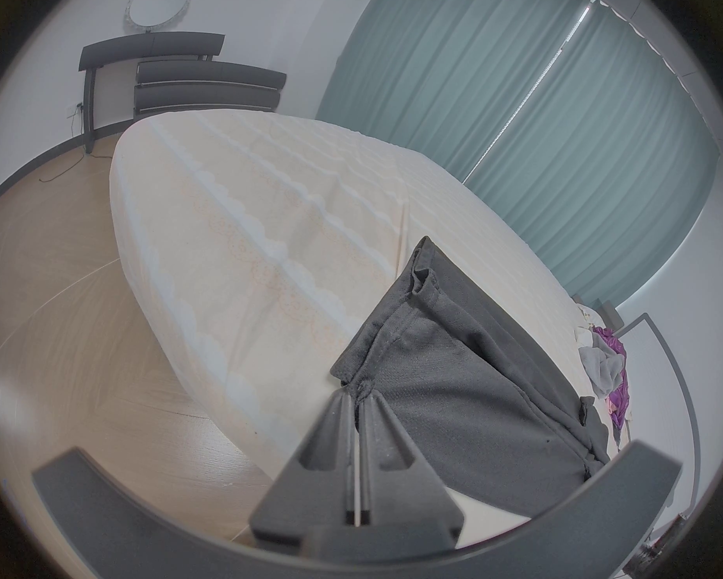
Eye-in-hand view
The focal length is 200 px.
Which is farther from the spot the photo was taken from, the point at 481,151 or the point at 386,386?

point at 481,151

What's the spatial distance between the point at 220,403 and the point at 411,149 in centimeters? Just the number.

186.6

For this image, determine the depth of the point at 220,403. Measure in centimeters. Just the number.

8.5

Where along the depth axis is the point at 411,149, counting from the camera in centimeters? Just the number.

142.6

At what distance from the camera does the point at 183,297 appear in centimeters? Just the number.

9.5

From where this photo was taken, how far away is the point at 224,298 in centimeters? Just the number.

10.3

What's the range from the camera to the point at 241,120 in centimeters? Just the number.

26.6

